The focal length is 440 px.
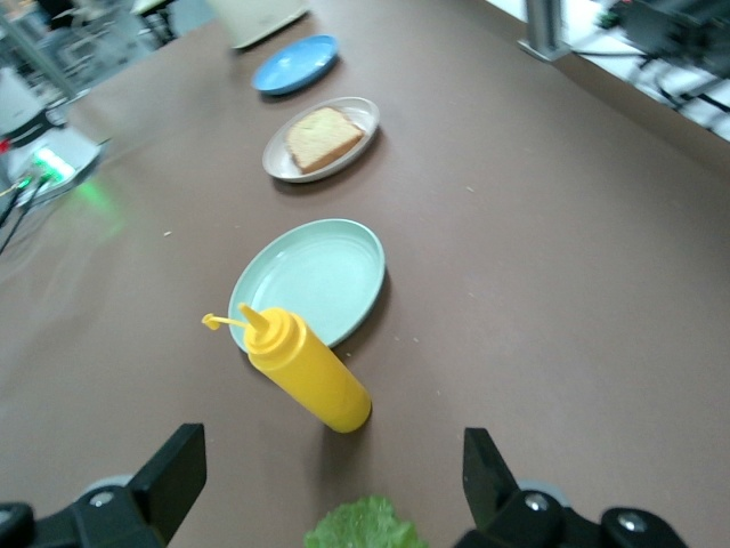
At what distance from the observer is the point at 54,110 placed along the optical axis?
3.403 feet

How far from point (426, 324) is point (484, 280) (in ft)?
0.245

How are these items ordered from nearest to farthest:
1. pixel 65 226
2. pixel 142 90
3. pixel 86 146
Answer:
pixel 65 226 < pixel 86 146 < pixel 142 90

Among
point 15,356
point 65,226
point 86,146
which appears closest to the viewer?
point 15,356

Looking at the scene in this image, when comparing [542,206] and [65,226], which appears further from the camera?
[65,226]

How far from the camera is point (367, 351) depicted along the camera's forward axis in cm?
44.8

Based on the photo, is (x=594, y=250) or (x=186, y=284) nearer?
(x=594, y=250)

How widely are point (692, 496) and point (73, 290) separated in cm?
86.2

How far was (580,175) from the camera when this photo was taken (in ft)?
1.594

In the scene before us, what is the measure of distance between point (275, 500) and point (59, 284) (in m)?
0.635

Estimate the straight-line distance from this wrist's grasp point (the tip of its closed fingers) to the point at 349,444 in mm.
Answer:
248

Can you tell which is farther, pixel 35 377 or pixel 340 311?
pixel 35 377

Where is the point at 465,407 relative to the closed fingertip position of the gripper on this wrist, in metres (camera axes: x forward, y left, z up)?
(0.212, -0.094, -0.052)

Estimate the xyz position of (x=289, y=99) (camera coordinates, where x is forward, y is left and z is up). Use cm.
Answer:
(89.3, 16.0, 35.8)

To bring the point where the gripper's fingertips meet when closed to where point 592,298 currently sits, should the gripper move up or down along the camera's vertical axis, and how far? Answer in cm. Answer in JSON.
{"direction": "up", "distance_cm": 4.0}

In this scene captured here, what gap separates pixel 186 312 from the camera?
1.962 feet

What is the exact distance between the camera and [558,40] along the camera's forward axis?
63.4 centimetres

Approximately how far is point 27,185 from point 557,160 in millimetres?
1162

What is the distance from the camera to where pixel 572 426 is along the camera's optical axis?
335mm

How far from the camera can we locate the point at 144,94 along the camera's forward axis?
1.304 metres

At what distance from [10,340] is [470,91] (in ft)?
2.762

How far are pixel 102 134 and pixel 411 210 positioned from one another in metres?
1.086

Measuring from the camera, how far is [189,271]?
2.144 ft

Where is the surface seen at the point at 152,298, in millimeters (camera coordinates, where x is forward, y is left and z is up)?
(649, 319, -33)

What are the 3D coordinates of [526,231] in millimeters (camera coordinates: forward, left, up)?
(466, -167, 47)

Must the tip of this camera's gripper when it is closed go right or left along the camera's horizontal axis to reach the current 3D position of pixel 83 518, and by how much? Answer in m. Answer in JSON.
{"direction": "left", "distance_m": 0.053}

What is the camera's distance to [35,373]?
64.1cm
